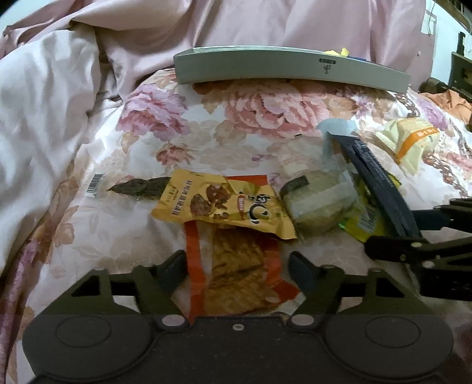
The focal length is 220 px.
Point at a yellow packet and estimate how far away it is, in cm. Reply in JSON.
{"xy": [209, 198], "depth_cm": 16.0}
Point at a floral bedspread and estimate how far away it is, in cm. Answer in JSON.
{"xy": [230, 128], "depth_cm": 27.4}
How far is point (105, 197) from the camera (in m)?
0.197
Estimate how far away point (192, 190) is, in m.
0.165
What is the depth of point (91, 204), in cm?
19.1
